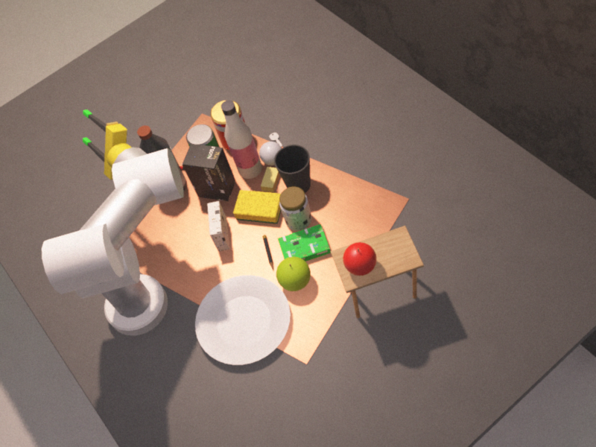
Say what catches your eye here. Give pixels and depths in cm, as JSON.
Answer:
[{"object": "box", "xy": [305, 243], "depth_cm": 151.8}, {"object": "pencil", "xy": [268, 251], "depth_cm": 153.5}]

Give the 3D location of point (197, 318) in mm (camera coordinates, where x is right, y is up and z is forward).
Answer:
(-213, -202, 1466)

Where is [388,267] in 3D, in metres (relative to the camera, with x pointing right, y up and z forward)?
(0.173, -0.085, 1.315)

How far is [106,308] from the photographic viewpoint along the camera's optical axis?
149.3 centimetres

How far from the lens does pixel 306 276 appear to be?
1.443 metres

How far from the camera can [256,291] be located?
1487 millimetres

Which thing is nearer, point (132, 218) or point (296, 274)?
point (132, 218)

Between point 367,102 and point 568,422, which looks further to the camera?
point 568,422

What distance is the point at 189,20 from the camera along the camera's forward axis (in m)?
1.994

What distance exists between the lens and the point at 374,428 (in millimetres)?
1308

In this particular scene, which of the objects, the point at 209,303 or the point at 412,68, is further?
the point at 412,68

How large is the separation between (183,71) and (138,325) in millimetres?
764

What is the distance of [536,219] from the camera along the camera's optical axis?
4.880 ft

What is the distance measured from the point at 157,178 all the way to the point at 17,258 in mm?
545

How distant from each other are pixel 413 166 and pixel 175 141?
0.606m

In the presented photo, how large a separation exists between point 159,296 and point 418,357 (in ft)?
1.840

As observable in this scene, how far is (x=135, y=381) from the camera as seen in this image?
143.2cm

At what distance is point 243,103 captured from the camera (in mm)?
1793
